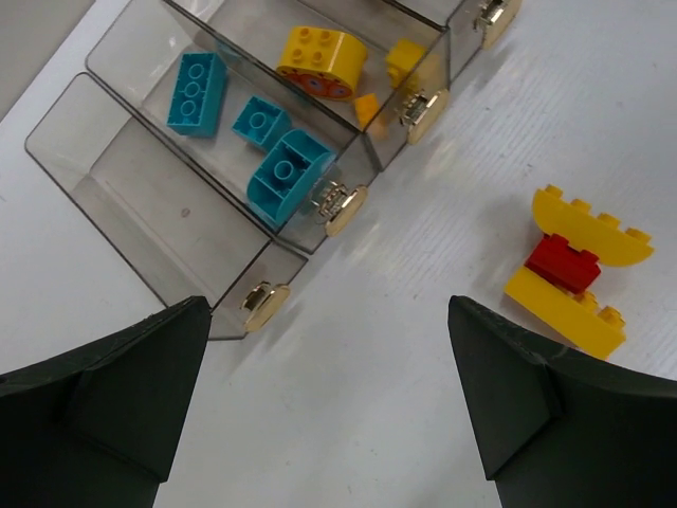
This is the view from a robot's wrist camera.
The camera is separated from point column 457, row 341 by 14.0 cm.
In this image, the depth of point column 560, row 350 is roughly 9.2 cm.
Point column 250, row 487 sits 28.5 cm from the camera.
Relative to the camera, point column 28, row 143 sits at a depth of 31.6 cm.
Relative to the camera, point column 121, row 131 sits at a depth of 37.2 cm.
